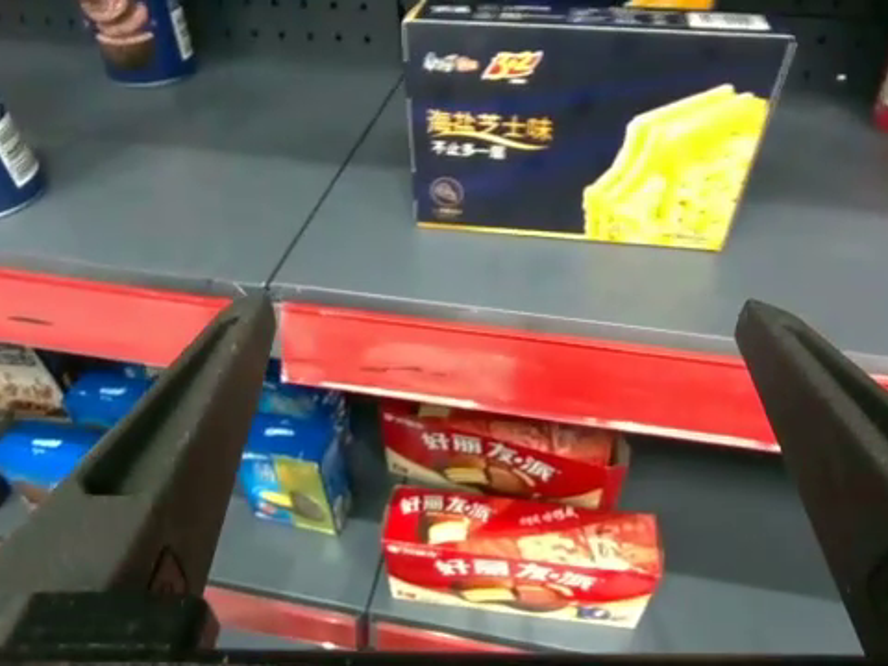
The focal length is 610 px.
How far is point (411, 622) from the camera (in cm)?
58.6
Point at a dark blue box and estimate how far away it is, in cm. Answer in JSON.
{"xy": [591, 128], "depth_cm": 29.2}
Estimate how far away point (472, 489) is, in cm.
66.4
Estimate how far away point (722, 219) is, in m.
0.31
